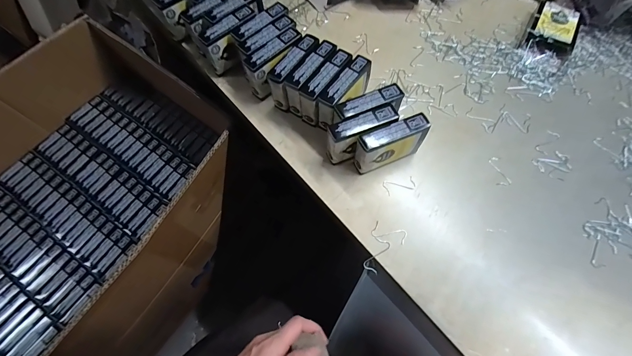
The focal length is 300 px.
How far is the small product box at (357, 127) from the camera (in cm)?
32.5
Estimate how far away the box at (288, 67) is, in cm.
35.8
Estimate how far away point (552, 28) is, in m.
0.39
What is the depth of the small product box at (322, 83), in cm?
34.9
